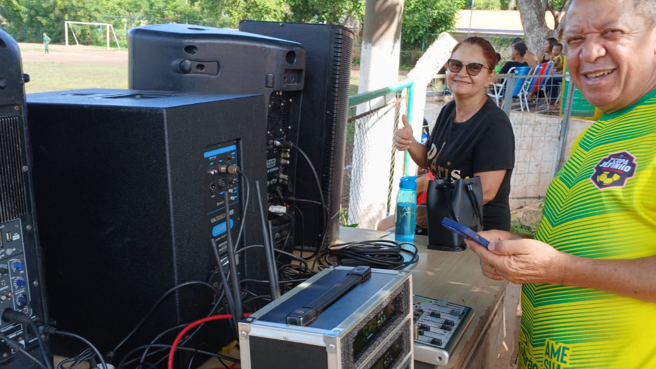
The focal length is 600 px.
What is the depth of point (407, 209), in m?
2.182
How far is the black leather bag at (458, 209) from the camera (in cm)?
192.5
